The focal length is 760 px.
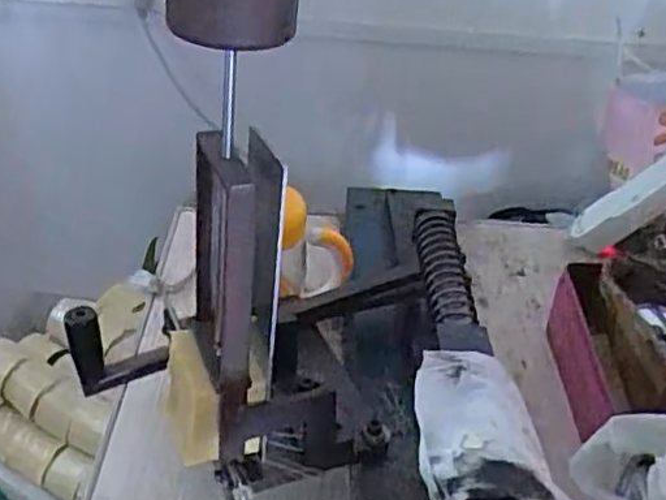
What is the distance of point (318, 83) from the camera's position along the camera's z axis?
1245 mm

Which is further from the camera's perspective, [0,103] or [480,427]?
[0,103]

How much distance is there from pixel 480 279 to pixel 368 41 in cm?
53.2

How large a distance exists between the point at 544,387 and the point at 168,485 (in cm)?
31.7

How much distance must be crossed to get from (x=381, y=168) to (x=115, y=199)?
51.6 cm

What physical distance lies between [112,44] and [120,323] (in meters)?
0.532

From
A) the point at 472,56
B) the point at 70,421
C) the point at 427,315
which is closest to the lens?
the point at 427,315

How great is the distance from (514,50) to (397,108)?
0.227 metres

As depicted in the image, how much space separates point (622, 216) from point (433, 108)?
57.0cm

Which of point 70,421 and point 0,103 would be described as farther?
point 0,103

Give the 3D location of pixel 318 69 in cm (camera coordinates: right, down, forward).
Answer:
(-2.5, -29.3, 121.1)

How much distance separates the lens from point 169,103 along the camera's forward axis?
1.227 metres

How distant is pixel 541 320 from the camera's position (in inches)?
27.45

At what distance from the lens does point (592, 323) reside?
2.087 feet

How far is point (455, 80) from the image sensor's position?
118.4 cm

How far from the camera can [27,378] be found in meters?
0.775

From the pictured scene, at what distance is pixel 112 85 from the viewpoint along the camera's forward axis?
1255mm

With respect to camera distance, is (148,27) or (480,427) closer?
(480,427)

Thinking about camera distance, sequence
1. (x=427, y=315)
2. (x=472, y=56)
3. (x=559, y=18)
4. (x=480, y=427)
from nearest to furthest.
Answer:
1. (x=480, y=427)
2. (x=427, y=315)
3. (x=559, y=18)
4. (x=472, y=56)

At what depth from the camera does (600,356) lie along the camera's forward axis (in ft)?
2.095

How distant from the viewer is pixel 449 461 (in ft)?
1.208

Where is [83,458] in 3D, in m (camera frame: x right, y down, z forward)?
(-0.247, 0.206, 0.752)

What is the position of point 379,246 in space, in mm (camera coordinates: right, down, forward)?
(40, -4, 674)
